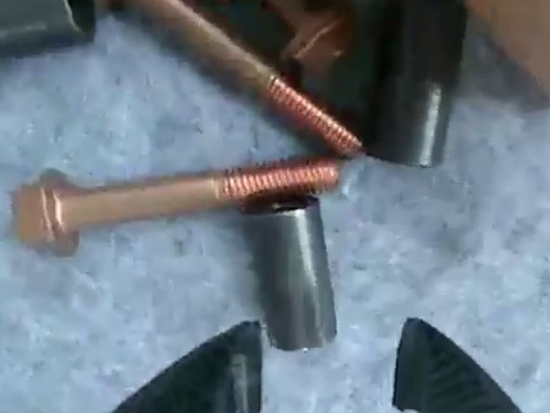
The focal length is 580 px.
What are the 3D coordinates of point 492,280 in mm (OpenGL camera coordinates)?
(56, -19, -145)

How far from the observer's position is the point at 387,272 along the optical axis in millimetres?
146

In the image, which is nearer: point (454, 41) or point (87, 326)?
point (454, 41)

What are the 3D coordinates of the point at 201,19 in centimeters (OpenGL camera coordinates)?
(-1.5, 4.0, -12.8)

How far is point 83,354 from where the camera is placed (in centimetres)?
15.7

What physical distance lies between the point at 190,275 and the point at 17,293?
4.4cm

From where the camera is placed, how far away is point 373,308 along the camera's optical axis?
0.488 feet

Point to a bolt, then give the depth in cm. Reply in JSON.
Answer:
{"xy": [171, 199], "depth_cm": 13.7}

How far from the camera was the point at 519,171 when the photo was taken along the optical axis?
0.14 metres

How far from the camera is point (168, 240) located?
14.8 cm

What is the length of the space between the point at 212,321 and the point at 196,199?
0.04 metres

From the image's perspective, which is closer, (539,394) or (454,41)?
(454,41)

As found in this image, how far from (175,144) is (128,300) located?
4.2 centimetres

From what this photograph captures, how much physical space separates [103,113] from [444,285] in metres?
0.09

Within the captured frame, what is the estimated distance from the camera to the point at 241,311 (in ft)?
0.50

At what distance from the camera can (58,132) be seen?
14.4 cm

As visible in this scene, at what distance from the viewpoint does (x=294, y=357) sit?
0.15 meters
